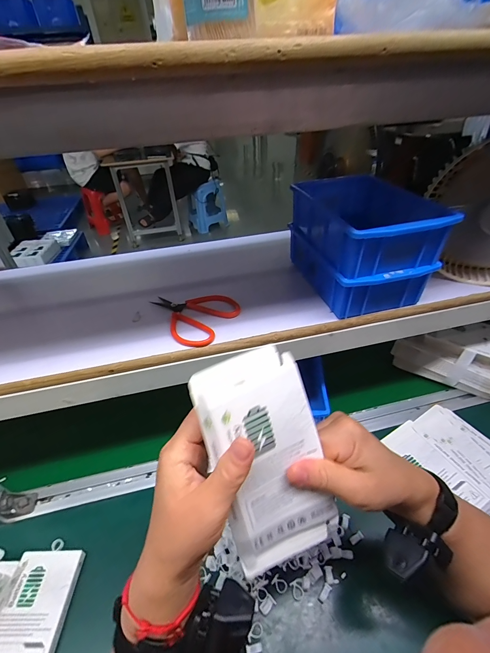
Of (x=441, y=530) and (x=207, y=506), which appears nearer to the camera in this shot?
(x=207, y=506)

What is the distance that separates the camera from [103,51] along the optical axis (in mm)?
158

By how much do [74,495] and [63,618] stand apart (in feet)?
0.486

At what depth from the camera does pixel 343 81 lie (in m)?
0.232

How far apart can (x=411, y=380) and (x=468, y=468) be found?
0.202m

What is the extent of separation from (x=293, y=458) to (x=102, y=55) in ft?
0.926

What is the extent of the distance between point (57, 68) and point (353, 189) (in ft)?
1.394

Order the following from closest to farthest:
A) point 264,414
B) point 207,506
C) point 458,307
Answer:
point 207,506 < point 264,414 < point 458,307

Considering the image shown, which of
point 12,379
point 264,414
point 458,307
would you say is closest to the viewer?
point 264,414

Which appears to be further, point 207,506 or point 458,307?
point 458,307

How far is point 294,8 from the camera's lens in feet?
0.752

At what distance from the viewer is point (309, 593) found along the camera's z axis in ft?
1.159

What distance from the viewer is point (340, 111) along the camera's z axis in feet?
0.805

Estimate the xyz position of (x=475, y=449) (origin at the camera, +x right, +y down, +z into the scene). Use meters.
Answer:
(0.359, 0.191, 0.466)

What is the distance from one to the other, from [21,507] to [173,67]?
56.7cm

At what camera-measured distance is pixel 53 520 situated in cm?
42.5

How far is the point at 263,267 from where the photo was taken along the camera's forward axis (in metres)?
0.542

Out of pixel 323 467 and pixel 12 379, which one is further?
pixel 12 379

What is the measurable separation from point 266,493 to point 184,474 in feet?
0.219

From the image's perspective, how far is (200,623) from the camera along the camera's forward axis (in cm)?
22.9

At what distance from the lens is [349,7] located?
230mm

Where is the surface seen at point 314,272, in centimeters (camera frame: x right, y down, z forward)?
(10.1, -7.8, 43.5)

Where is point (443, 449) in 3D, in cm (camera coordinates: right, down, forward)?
(30.5, 18.9, 46.0)
